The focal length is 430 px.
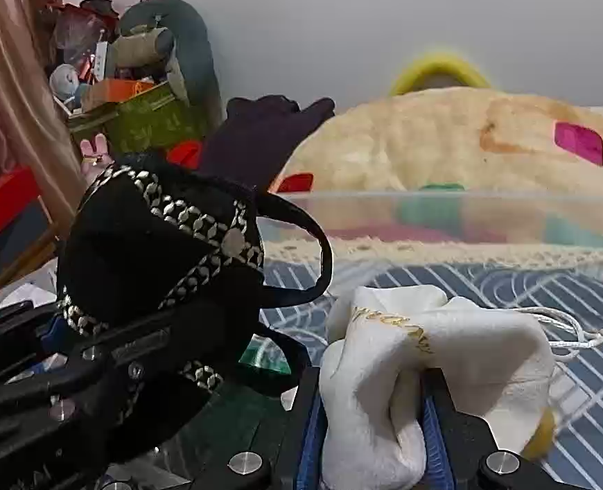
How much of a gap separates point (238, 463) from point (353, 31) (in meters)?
1.522

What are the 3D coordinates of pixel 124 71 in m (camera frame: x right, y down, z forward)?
(-0.755, -0.721, 1.581)

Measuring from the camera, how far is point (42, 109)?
4.777ft

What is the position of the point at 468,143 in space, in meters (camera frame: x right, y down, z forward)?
(0.238, -0.151, 0.579)

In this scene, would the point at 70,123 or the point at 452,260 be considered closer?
the point at 452,260

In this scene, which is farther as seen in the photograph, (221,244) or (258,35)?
(258,35)

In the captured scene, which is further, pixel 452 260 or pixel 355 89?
pixel 355 89

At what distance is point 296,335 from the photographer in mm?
242

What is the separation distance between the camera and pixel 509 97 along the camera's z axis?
25.53 inches

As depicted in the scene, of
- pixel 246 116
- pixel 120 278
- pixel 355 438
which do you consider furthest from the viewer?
pixel 246 116

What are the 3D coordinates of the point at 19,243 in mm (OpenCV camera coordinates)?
(-734, -20, 936)

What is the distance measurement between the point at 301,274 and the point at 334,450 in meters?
0.193

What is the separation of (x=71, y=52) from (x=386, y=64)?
4.523 feet

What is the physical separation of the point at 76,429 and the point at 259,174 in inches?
25.87

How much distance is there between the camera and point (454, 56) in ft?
4.163

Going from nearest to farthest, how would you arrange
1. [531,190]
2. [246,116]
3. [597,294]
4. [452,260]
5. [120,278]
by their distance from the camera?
[120,278], [597,294], [452,260], [531,190], [246,116]

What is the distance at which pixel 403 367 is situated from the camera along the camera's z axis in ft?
0.327

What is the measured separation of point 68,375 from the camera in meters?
0.093

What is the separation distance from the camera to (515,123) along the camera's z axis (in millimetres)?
586

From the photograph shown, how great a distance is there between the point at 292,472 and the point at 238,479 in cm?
1.1

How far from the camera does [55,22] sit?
1539 mm

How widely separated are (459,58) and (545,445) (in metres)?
1.401

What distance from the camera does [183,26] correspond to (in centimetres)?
148.0
